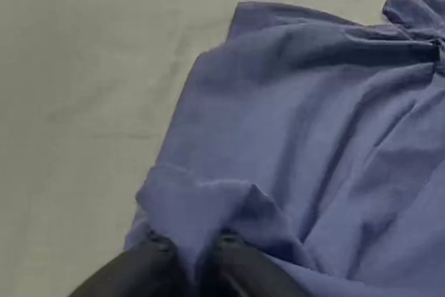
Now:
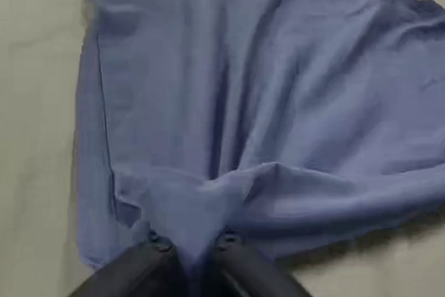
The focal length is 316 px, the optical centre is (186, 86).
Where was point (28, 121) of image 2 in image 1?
[72, 238]
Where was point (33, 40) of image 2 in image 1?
[74, 103]
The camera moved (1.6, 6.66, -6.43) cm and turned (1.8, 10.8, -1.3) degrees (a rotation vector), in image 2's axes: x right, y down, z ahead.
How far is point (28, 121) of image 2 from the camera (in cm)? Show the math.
In image 1: (72, 238)
Lens distortion: too large to triangulate
Estimated depth ≈ 21.1 cm
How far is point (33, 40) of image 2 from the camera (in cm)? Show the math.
In image 1: (74, 103)
Lens distortion: too large to triangulate
Estimated depth ≈ 29.7 cm
